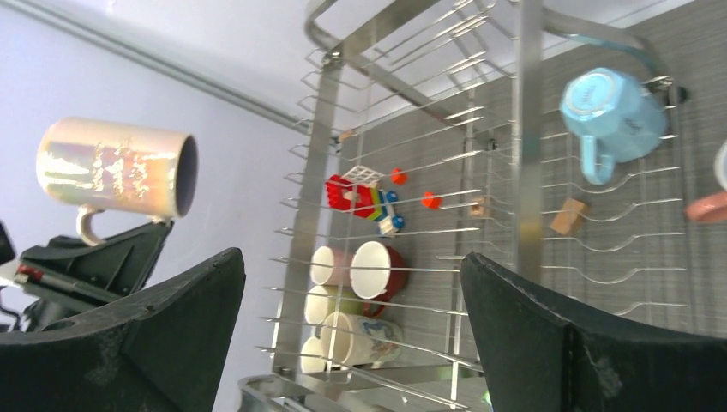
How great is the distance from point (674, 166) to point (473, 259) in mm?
481

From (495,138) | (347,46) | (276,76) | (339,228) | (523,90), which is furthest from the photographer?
(339,228)

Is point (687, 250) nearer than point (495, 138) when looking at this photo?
Yes

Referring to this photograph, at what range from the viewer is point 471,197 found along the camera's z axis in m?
0.68

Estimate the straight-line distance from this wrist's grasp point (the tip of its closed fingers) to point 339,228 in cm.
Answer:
82.3

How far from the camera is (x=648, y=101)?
398mm

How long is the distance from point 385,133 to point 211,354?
847mm

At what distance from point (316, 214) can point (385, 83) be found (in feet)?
0.64

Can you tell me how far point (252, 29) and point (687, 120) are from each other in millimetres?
696

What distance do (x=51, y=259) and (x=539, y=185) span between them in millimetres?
425

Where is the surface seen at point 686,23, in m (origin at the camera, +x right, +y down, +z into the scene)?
(0.429, -0.245, 0.482)

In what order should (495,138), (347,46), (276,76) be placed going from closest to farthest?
(347,46), (495,138), (276,76)

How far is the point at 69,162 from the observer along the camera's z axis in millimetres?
329

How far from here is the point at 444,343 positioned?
64.8 centimetres

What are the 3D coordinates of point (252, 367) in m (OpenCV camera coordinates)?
(-0.267, 0.394, 0.927)

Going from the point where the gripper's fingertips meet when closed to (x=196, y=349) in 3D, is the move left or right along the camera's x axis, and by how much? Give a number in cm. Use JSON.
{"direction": "left", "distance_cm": 4.3}

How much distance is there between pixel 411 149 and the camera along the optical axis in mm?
830

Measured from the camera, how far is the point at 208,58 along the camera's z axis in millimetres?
810

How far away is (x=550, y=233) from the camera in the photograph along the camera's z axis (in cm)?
55.2

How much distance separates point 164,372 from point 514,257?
0.17m

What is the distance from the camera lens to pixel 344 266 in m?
0.77

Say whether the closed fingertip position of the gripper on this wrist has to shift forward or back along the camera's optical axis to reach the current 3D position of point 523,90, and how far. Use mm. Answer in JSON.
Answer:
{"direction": "forward", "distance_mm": 72}

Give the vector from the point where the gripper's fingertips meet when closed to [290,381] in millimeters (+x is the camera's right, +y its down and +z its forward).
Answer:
(-59, 136, 184)

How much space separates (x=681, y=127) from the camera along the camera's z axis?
0.46 m

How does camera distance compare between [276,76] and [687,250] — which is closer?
[687,250]

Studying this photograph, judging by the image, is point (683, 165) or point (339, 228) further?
point (339, 228)

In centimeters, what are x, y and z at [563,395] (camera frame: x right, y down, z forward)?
(4.2, 3.8, 7.5)
